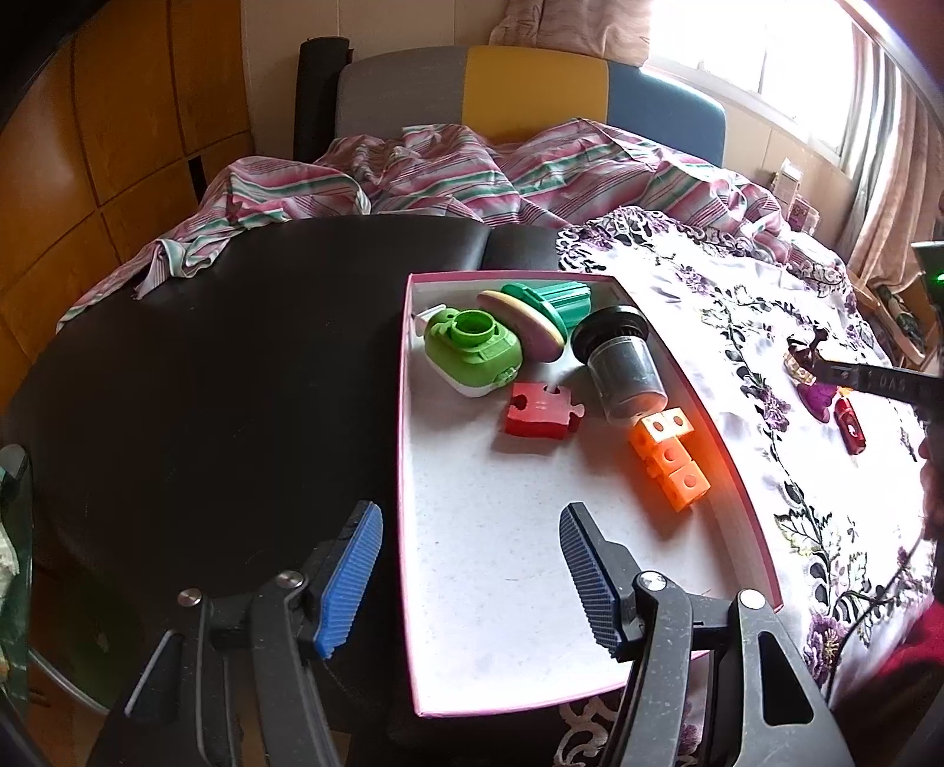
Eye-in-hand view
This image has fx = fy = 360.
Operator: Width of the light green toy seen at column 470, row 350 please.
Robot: Around 4.7 cm
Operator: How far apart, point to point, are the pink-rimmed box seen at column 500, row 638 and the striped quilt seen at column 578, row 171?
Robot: Around 75.2 cm
